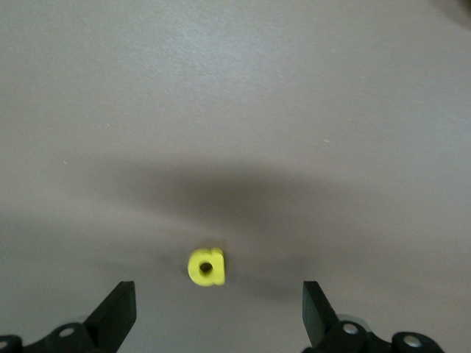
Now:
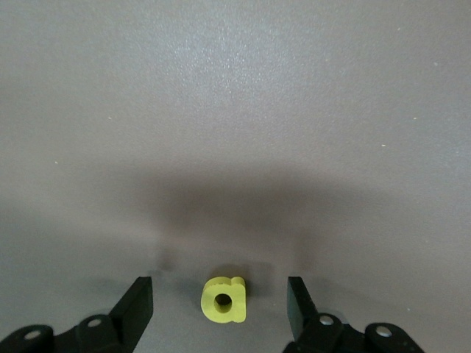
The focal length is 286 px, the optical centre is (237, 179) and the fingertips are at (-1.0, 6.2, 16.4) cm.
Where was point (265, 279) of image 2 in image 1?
[240, 250]
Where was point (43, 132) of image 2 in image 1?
[50, 137]
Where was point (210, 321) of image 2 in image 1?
[195, 284]
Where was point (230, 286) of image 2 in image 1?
[211, 256]
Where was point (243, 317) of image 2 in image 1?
[223, 281]
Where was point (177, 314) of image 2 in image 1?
[167, 279]
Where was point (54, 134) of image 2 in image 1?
[61, 139]
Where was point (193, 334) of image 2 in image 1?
[182, 295]
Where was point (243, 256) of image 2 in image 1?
[221, 231]
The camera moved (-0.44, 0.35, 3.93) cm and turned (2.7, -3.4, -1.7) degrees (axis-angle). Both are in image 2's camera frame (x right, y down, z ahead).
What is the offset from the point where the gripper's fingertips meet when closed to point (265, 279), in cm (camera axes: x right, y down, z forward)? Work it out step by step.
Match in image 1: (240, 250)
Lens distortion: small
Corrected for the turn = (240, 250) rotated by (-2.7, 3.4, 1.7) degrees = (255, 265)
Parallax in y = 265 - 279 = -14 px
Pixels from centre = 265 - 179 = 86 px
Depth = (focal length * move down - pixels from centre * move ahead) / parallax = (286 * 0.35 - 86 * 3.93) / (-14) = (100.1 - 337.98) / (-14) = -237.88 / (-14) = 17.0 cm
Right of the camera = (x - centre x) * depth / focal length = (265 - 237) * 17.0 / 286 = 1.7 cm
Down from the camera = (y - centre y) * depth / focal length = (279 - 179) * 17.0 / 286 = 5.9 cm
Offset = (right, down, depth) - fingertips = (1.7, 5.9, 17.0) - (-1.0, 6.2, 16.4) = (2.7, -0.3, 0.6) cm
Between the fingers? maybe
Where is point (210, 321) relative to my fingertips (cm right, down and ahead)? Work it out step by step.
Match in image 1: (195, 284)
Lens distortion: small
Corrected for the turn = (195, 284) rotated by (-2.7, 3.4, 1.7) degrees = (208, 298)
Parallax in y = 298 - 321 = -23 px
Pixels from centre = 298 - 179 = 119 px
Depth = (focal length * move down - pixels from centre * move ahead) / parallax = (286 * 0.35 - 119 * 3.93) / (-23) = (100.1 - 467.67) / (-23) = -367.57 / (-23) = 16.0 cm
Right of the camera = (x - centre x) * depth / focal length = (210 - 237) * 16.0 / 286 = -1.5 cm
Down from the camera = (y - centre y) * depth / focal length = (321 - 179) * 16.0 / 286 = 7.9 cm
Offset = (right, down, depth) - fingertips = (-1.5, 7.9, 16.0) - (-1.0, 6.2, 16.4) = (-0.5, 1.7, -0.4) cm
Between the fingers? maybe
